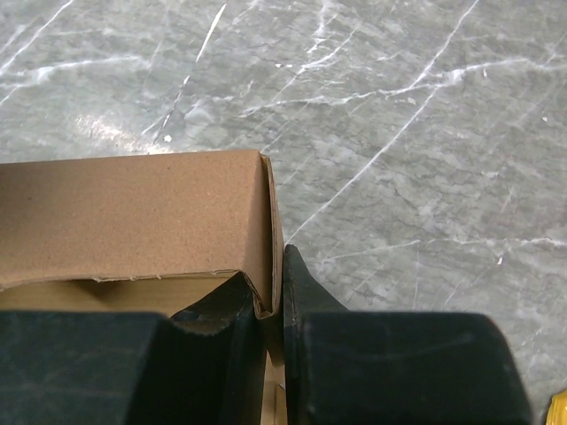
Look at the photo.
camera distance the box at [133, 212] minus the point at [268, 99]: -226 mm
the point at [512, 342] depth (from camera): 325 mm
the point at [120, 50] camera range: 310 mm
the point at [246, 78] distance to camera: 320 mm
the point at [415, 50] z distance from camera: 340 mm
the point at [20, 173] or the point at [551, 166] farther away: the point at [551, 166]
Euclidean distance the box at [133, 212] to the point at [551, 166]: 396 mm
